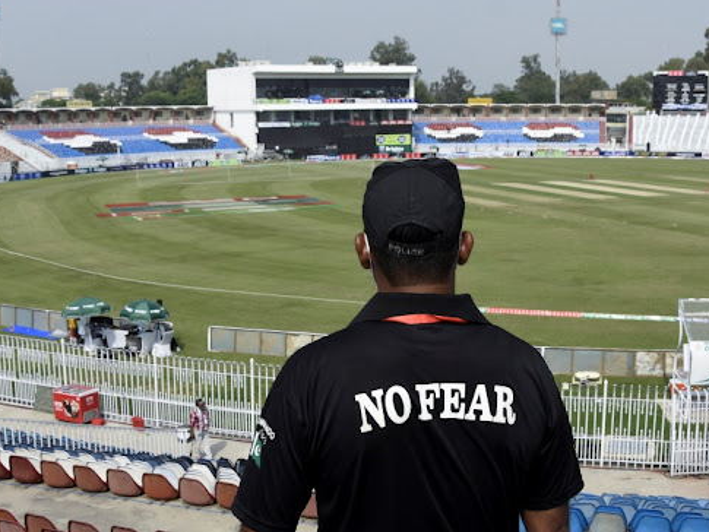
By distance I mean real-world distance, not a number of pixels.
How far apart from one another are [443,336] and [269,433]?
1.96 feet

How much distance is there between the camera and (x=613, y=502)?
13.5 meters

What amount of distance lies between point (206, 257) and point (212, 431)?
72.7 feet

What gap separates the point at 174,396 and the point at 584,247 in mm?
26938

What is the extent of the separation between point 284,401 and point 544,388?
2.60ft

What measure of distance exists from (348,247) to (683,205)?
82.8 feet

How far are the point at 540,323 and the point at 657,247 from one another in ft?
52.6

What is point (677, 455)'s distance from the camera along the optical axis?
719 inches

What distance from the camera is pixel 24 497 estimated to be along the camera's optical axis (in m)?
12.0

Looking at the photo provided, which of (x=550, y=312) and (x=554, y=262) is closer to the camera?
(x=550, y=312)

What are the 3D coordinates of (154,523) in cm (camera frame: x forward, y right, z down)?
(1130, -241, 310)

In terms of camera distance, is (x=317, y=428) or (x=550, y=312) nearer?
(x=317, y=428)

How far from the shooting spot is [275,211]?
191ft

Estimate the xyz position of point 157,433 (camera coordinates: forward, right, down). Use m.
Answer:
(18.88, -3.96, 3.36)

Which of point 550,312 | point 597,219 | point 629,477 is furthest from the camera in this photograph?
point 597,219

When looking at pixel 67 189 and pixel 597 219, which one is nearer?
pixel 597 219

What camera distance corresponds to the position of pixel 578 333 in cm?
2794

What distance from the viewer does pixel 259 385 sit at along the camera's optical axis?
20.6m

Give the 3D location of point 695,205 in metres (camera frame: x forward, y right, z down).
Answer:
(58.30, 20.79, -3.70)

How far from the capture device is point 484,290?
3420 cm

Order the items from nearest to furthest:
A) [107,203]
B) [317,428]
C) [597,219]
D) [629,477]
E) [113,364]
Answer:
[317,428]
[629,477]
[113,364]
[597,219]
[107,203]

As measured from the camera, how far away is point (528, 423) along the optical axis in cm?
286

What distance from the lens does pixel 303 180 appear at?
79724 millimetres
